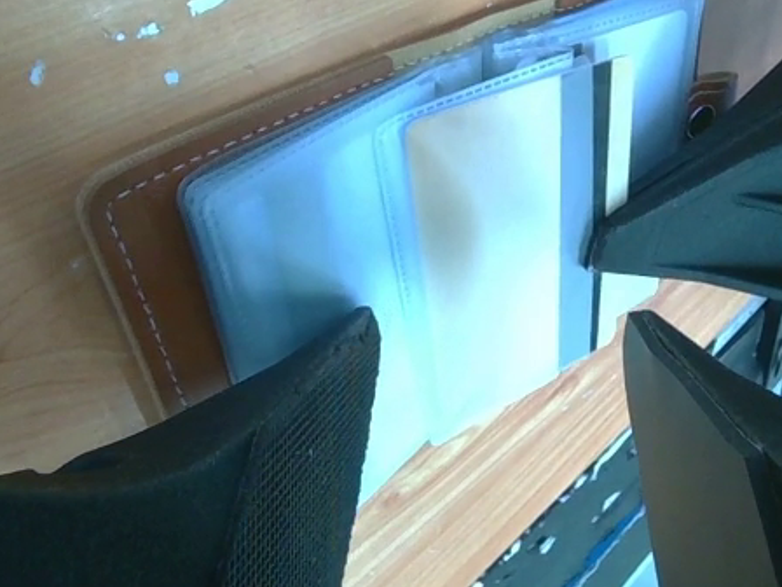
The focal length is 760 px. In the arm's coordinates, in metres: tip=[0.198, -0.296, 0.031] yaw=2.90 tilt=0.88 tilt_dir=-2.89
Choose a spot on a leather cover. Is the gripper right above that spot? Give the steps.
Leather cover: at (133, 224)
Where the gripper would land: (431, 284)
Gap right in the picture ≈ -0.053 m
Gap up in the picture ≈ 0.033 m
Picture right, in the arm's axes = (cos(yaw), sin(yaw)) = (cos(2.90), sin(2.90)) = (-0.971, 0.239)
Picture up, in the arm's axes = (-sin(yaw), cos(yaw)) = (-0.239, -0.971)
Move = gap right × picture right + gap up × picture up = -0.053 × (-0.971, 0.239) + 0.033 × (-0.239, -0.971) = (0.044, -0.045) m
New position = tip + move = (0.198, -0.296) + (0.044, -0.045) = (0.242, -0.341) m
Length of the move = √(0.044² + (-0.045)²) = 0.063 m
Lined up (within 0.02 m)? 0.063 ≥ 0.02, so no
